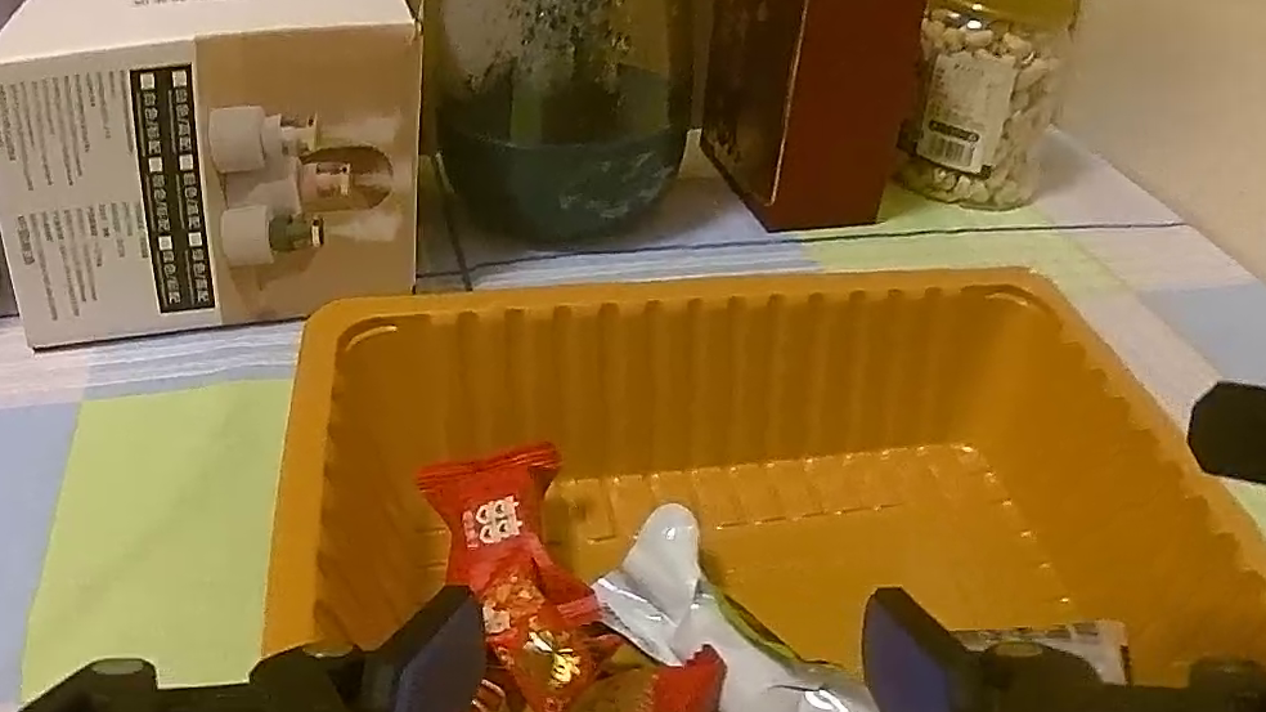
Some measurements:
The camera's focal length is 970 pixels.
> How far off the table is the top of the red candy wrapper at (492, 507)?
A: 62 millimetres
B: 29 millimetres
B
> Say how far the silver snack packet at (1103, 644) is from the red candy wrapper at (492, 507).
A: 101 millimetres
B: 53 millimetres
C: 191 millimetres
C
